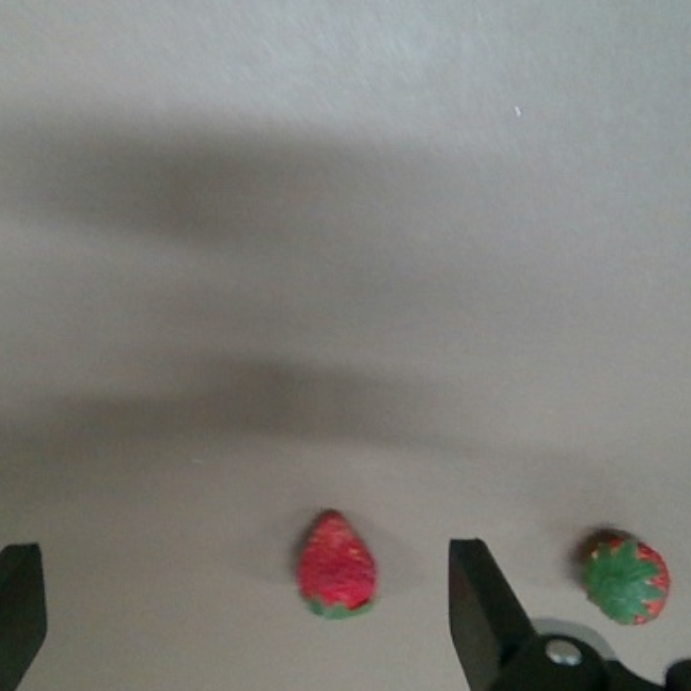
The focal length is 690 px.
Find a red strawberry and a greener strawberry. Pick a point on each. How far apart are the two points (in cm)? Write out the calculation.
Red strawberry: at (335, 565), depth ≈ 25.8 cm
Greener strawberry: at (627, 576), depth ≈ 25.7 cm
Gap across the image ≈ 11.0 cm
Depth gap = 25.8 − 25.7 = 0.1 cm
Straight-line distance = √(gap across the image² + depth gap²) = √(11.0² + 0.1²) = 11.0 cm
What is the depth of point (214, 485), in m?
0.272
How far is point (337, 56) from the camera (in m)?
0.224
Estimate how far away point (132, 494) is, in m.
0.273
